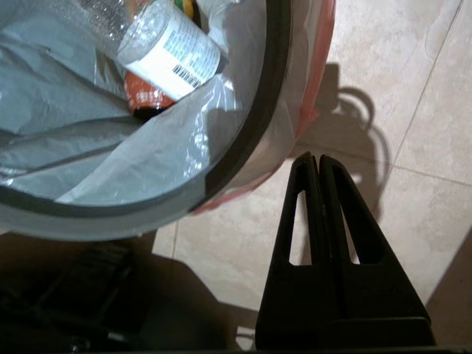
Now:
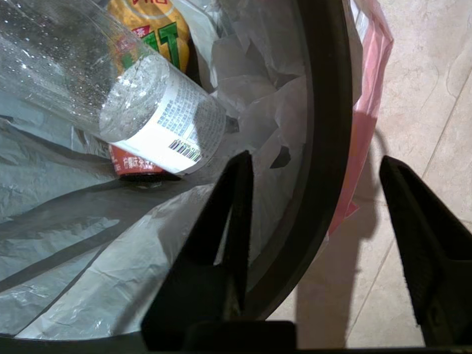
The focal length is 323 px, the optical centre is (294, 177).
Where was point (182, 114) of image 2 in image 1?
[182, 43]
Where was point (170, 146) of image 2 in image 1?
[173, 70]
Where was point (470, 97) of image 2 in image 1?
[447, 59]
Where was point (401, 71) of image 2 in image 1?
[383, 34]
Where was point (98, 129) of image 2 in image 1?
[116, 50]
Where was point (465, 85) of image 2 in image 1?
[442, 48]
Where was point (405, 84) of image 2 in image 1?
[387, 46]
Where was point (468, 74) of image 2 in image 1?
[445, 37]
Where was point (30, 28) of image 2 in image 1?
out of view
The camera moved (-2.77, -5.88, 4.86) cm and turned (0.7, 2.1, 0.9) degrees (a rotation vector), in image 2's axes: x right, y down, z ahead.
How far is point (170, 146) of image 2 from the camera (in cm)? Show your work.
Same point in image 1: (173, 70)
Lens distortion: small
Without the rotation = (173, 70) rotated by (-0.7, -2.1, -0.9) degrees = (158, 75)
Parallax in y = 75 − 146 = -71 px
Pixels from centre = 75 − 177 = -102 px
Depth = (focal length × move down − pixels from centre × move ahead) / parallax = (323 × (-5.88) − (-102) × 4.86) / (-71) = (-1899.24 − (-495.72)) / (-71) = -1403.52 / (-71) = 19.8 cm
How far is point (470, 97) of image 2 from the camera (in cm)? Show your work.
Same point in image 1: (447, 59)
Lens distortion: small
Without the rotation = (447, 59) rotated by (-0.7, -2.1, -0.9) degrees = (430, 63)
Parallax in x = 430 − 470 = -40 px
Pixels from centre = 430 − 294 = 136 px
Depth = (focal length × move right − pixels from centre × move ahead) / parallax = (323 × (-2.77) − 136 × 4.86) / (-40) = (-894.71 − 660.96) / (-40) = -1555.67 / (-40) = 38.9 cm
